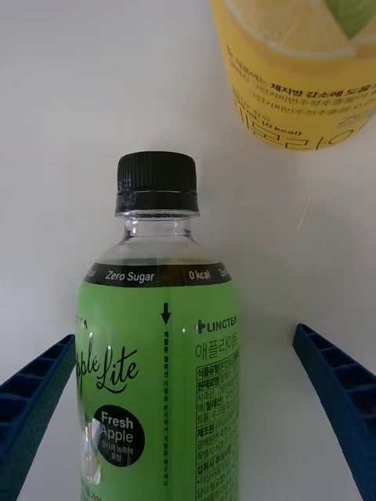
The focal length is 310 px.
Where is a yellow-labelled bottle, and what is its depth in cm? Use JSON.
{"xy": [301, 74], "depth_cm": 6.9}
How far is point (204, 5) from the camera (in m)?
0.142
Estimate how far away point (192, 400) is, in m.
0.094
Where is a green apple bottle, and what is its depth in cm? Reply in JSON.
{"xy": [157, 368], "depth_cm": 9.2}
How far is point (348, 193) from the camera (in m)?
0.132
